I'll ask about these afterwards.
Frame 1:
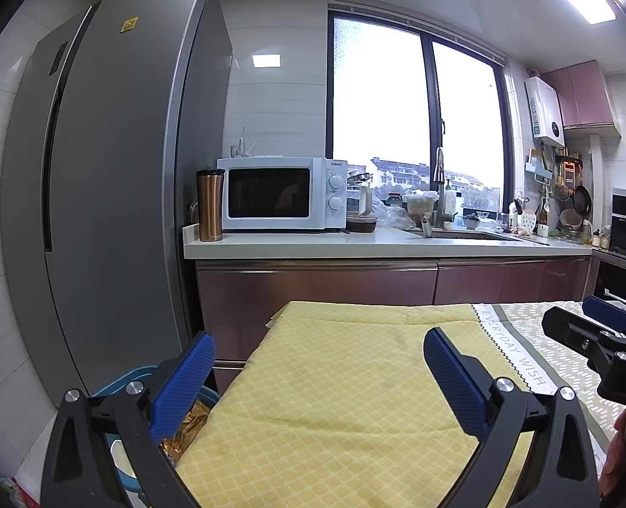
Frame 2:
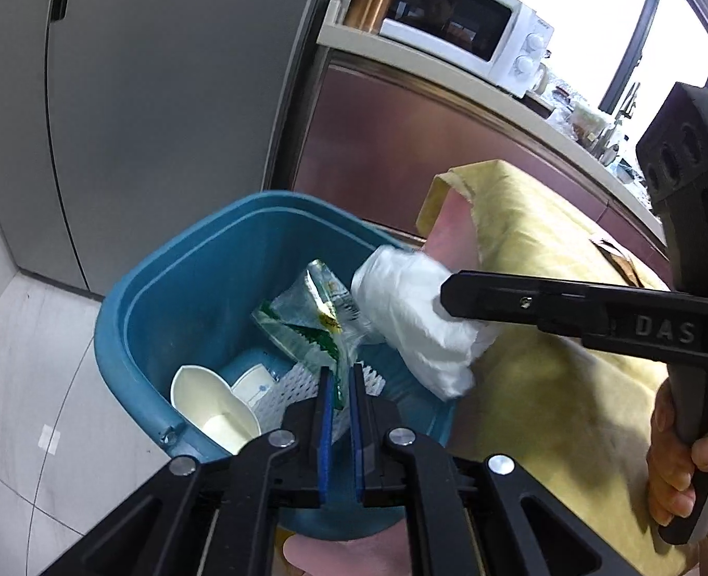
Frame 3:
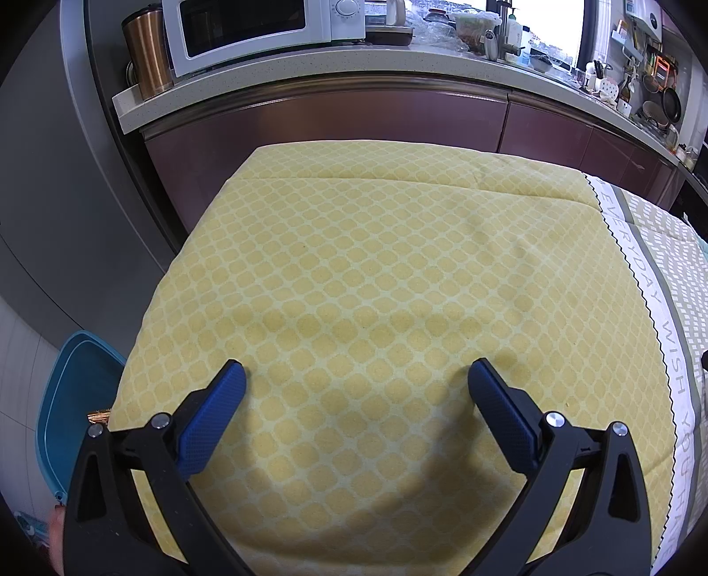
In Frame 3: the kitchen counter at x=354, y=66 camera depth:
33.1 centimeters.
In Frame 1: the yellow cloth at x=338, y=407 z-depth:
22.9 centimeters.
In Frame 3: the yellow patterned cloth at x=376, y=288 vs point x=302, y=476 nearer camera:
Point x=302, y=476.
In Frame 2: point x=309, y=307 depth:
13.7 centimeters.
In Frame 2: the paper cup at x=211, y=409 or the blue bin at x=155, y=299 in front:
The blue bin.
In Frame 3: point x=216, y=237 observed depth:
16.3 centimeters.
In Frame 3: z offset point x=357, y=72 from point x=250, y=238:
18.3 centimeters.
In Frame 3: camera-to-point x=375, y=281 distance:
14.2 centimeters.
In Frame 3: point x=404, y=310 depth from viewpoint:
13.1 centimeters.
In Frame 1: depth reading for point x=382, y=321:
41.8 centimeters.
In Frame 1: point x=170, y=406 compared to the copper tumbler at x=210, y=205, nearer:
Point x=170, y=406.
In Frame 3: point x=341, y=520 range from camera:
7.5 centimeters.
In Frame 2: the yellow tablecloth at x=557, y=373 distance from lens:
12.8 centimeters.
